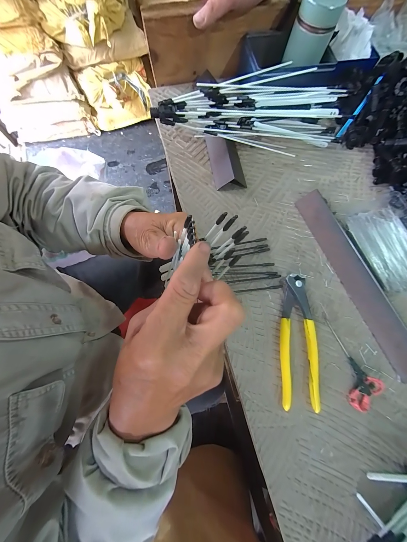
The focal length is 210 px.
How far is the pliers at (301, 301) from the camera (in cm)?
27.1
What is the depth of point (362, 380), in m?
0.267
